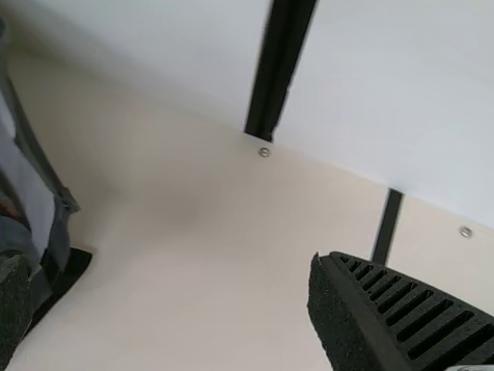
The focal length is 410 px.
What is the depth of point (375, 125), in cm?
43.2
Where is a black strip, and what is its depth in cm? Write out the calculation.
Location: (271, 91)
Edges: (260, 55), (295, 66)
Size in the image = sqrt((295 - 260)^2 + (66 - 55)^2) = 37 px
Real size: about 3.7 cm
Depth = focal length * real size / size in the image = 410 * 3.7 / 37 = 41.0 cm
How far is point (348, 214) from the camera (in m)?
0.479
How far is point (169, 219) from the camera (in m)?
0.465
